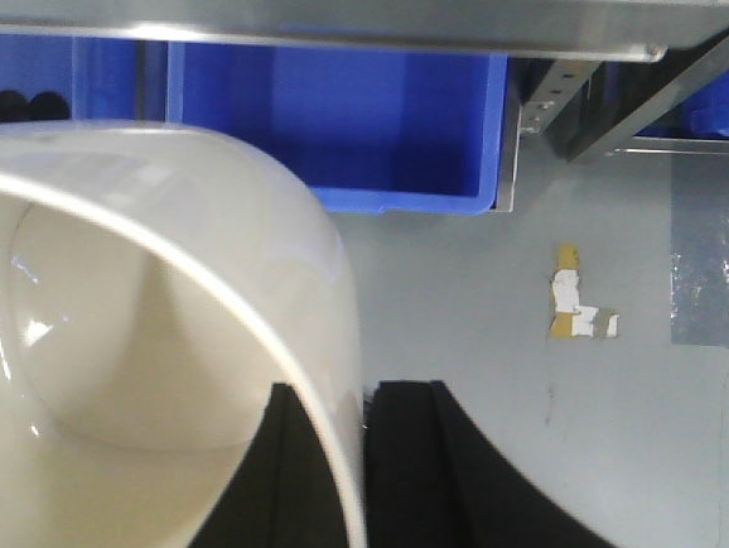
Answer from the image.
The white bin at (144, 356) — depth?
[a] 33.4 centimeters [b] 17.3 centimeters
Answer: b
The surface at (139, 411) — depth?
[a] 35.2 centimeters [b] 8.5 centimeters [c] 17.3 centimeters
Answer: c
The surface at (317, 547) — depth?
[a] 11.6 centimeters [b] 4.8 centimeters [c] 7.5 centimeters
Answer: c
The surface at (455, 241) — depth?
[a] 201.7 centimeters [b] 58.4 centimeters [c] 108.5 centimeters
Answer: c
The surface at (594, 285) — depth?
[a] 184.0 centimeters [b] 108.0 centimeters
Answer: b
